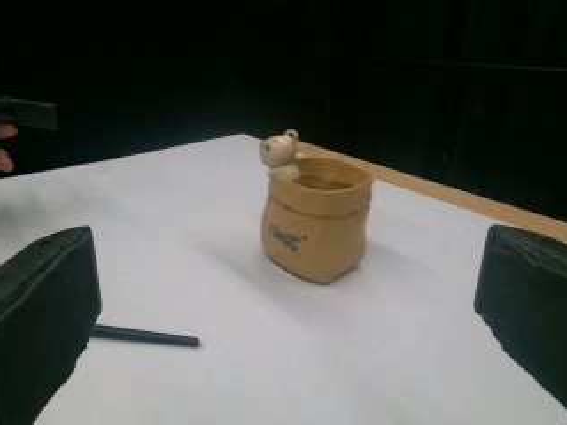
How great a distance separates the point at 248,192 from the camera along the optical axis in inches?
17.97

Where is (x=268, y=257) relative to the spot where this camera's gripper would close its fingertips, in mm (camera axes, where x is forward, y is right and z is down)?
(216, -13, 32)

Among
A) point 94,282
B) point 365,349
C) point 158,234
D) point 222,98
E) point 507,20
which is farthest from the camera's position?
point 507,20

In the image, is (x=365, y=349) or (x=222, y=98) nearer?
(x=365, y=349)

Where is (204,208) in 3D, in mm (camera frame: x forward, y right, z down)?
(414, -86, -5)

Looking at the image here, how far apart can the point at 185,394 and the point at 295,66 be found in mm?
1306

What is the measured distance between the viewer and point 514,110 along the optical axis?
73.91 inches

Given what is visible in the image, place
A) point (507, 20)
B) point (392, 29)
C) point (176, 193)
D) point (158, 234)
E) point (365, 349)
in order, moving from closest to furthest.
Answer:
point (365, 349), point (158, 234), point (176, 193), point (392, 29), point (507, 20)

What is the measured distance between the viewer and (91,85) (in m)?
0.82

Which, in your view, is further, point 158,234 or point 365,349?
point 158,234

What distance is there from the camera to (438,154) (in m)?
1.60

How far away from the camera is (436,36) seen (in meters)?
1.44

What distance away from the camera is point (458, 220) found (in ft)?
1.34

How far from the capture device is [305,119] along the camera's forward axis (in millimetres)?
1486

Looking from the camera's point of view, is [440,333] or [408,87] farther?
[408,87]

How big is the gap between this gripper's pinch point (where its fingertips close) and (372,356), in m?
0.16

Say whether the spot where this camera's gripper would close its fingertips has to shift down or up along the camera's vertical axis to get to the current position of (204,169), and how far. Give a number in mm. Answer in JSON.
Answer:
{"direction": "up", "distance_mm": 66}

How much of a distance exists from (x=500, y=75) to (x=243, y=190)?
36.69 inches

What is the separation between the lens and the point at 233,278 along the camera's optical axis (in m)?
0.30

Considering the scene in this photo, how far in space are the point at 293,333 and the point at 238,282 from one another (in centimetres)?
6.6

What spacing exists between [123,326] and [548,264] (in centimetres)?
23.9

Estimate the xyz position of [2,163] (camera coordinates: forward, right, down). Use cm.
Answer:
(34.2, -26.7, -4.6)

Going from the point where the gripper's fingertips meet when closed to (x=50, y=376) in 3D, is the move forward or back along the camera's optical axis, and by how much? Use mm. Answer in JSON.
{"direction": "back", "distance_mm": 47}

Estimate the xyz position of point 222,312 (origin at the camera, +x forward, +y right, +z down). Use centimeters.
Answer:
(26.3, -4.3, 6.9)

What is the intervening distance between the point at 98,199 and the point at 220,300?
9.22 inches

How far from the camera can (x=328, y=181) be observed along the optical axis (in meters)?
0.33

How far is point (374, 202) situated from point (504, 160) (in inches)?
72.02
